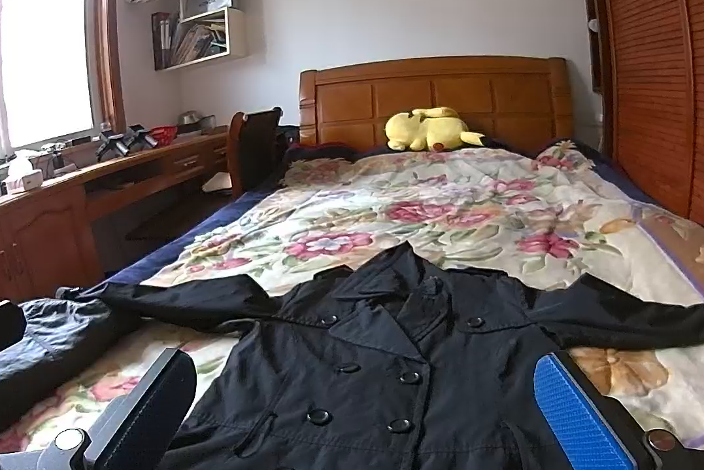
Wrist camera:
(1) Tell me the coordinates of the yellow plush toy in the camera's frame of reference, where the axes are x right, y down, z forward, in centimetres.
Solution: (29.1, -46.1, 171.4)
